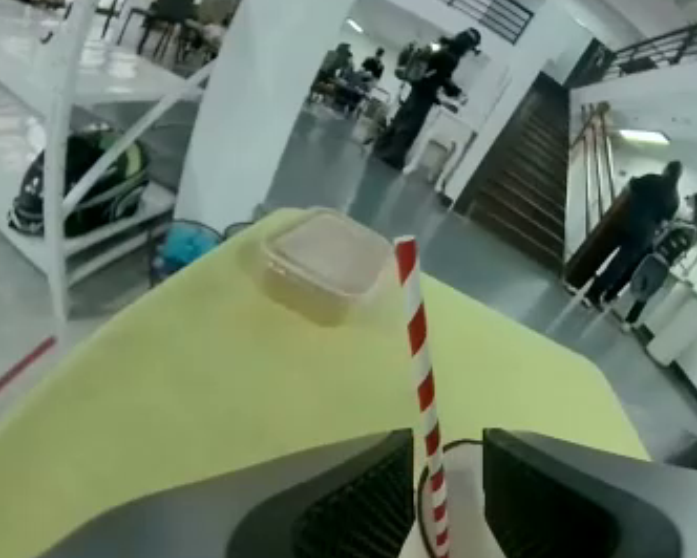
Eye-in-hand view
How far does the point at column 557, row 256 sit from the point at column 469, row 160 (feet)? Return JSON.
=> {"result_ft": 4.6}
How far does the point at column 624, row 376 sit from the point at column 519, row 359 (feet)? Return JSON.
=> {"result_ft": 6.3}
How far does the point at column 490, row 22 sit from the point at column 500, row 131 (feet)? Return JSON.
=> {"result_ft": 14.8}
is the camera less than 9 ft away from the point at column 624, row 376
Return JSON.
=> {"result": true}
